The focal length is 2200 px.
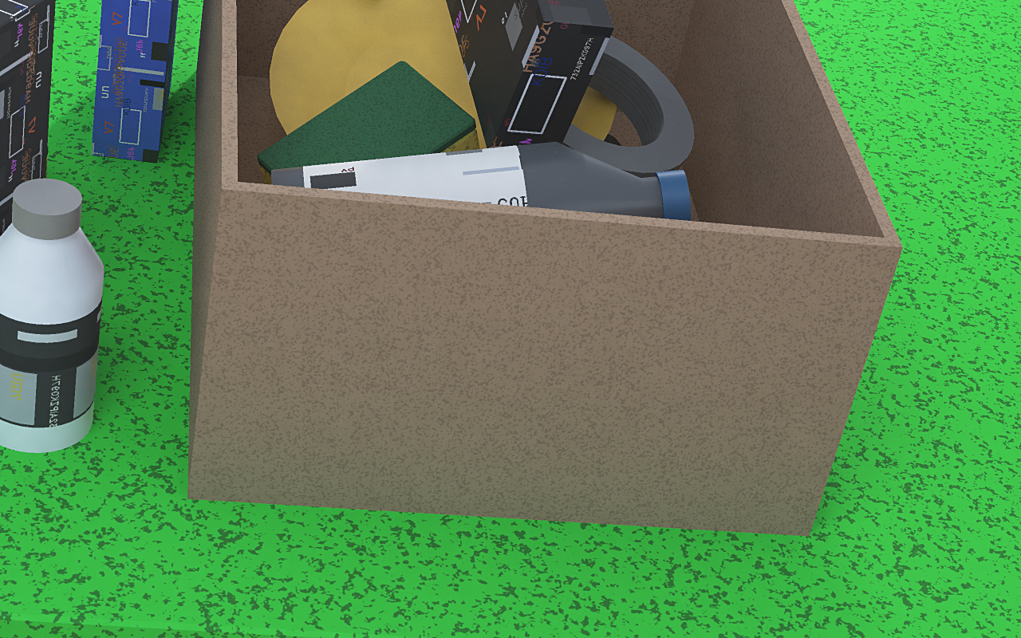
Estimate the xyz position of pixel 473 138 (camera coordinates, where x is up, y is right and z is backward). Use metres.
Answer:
(0.093, -0.019, -1.136)

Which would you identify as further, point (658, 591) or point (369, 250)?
point (658, 591)

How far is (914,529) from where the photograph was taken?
42.77 inches

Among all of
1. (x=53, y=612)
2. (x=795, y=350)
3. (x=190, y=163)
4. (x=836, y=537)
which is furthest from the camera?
(x=190, y=163)

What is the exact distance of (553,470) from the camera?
1026 mm

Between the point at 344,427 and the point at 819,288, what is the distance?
223 mm

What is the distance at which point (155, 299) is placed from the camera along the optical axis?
3.726 feet

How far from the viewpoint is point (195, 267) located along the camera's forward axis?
1.128 metres

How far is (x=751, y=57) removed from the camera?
1203 millimetres

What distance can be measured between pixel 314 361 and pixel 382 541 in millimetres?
96

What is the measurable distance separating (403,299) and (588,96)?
0.966ft

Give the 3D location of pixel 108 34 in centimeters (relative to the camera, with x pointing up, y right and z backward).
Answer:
(15.4, -21.8, -119.3)

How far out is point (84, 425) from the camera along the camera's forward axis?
1.032m

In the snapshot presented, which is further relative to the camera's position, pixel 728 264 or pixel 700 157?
pixel 700 157

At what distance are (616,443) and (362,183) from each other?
0.169 meters

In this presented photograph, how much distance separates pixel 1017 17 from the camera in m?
1.598

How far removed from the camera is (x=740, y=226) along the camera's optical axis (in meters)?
0.963
